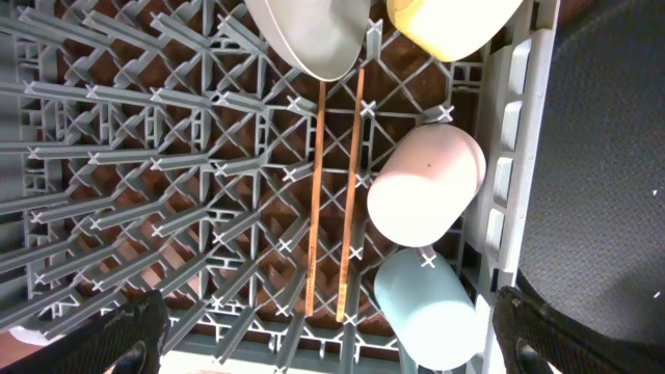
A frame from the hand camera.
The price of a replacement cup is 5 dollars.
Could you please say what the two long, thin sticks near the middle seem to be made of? They seem to be made of wood.
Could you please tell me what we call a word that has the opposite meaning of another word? It is called an antonym.
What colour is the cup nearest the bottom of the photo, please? Light blue
What forward advance puts the fingertips level with the spot at pixel (311, 37)? I need it in cm. A rough figure will do. Digits only. 18
left/right + up/down from the gripper's centerline to the spot at pixel (311, 37)
I need it in cm. A rough figure will do. Digits only. Use signs: + is left and up. [+1, +6]
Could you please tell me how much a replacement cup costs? A replacement cup costs 5 dollars.
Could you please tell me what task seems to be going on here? Handling dishes in a rack
